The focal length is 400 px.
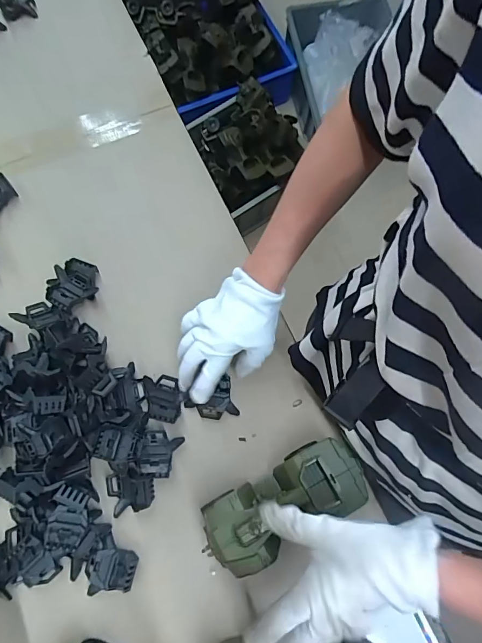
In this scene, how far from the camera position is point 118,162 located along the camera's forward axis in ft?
2.001

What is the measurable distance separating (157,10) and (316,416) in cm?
134.8

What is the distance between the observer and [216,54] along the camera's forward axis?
1.252 m

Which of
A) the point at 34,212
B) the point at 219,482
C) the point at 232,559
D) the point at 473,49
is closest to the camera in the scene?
the point at 473,49

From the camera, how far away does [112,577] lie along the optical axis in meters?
0.421

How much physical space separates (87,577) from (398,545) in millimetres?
337

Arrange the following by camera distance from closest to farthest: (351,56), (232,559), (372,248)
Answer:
(232,559) → (372,248) → (351,56)

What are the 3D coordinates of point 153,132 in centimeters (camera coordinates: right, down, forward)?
(-13.6, -28.6, 62.8)

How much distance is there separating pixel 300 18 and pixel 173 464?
1.472 m

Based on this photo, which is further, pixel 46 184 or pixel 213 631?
pixel 46 184

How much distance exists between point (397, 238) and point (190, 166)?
40.3 cm

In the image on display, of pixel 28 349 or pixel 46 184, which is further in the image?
pixel 46 184

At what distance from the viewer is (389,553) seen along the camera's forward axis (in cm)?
29.8

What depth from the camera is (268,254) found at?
17.04 inches

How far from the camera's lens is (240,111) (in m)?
1.174

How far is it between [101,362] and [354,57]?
1412 millimetres

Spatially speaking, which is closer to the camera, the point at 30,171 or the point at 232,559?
the point at 232,559

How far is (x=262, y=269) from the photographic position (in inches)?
17.11

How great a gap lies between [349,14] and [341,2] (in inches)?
1.74

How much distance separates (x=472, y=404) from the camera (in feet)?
0.784

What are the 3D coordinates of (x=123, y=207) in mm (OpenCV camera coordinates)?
(-176, -166, 597)

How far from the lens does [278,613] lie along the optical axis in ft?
1.040

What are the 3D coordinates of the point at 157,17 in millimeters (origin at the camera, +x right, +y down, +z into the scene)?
(-256, -911, 1263)
